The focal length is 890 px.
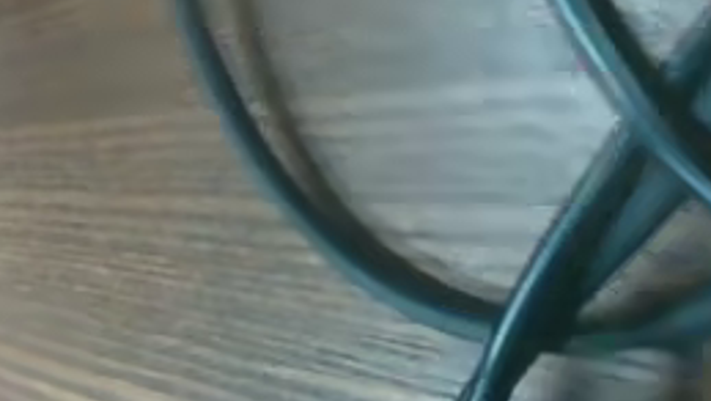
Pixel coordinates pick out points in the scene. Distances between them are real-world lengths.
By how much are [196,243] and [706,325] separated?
83 mm

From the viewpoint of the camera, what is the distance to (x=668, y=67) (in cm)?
7.3

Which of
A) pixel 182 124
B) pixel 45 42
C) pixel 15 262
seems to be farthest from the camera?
pixel 15 262

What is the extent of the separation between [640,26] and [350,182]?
43 millimetres

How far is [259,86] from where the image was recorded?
0.119m

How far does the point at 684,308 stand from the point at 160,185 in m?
0.089

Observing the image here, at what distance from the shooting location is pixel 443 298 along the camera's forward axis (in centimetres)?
9.8

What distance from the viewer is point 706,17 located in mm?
71

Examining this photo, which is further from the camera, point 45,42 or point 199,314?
point 45,42

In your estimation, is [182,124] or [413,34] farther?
[182,124]

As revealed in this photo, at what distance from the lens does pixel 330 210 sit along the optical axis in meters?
0.112

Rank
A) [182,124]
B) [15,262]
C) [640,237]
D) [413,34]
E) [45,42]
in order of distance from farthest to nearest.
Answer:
[15,262] > [45,42] > [182,124] > [413,34] > [640,237]

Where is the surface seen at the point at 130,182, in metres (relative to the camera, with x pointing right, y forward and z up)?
(-0.036, 0.149, 0.003)

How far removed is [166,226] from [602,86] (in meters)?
0.083

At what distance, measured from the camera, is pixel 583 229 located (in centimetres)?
7.8

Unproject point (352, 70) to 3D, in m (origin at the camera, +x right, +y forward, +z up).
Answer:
(0.000, 0.105, 0.015)

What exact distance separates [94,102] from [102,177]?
0.012m

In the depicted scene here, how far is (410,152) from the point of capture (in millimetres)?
100

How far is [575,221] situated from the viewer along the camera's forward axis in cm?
7.8

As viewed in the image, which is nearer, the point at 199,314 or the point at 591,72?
the point at 591,72

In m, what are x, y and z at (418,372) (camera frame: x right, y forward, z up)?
(0.008, 0.103, -0.020)

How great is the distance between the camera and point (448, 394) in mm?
100

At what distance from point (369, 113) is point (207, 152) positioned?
3.5 cm
